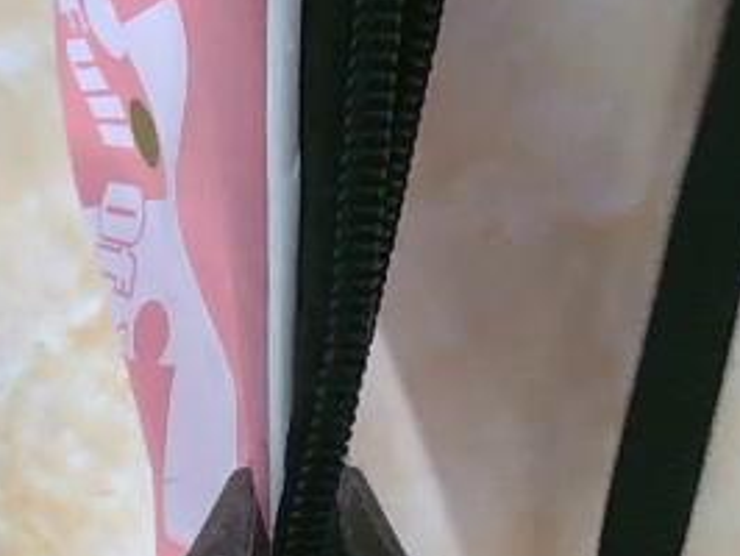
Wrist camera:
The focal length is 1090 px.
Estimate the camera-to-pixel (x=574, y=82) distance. 25.7 cm
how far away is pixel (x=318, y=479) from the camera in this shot 11.5 cm
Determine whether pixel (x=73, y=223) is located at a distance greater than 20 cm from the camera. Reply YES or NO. YES
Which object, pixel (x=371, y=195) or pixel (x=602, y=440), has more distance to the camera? Pixel (x=602, y=440)
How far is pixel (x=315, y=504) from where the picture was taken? 11.8 cm
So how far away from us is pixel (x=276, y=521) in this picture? 11.4 cm
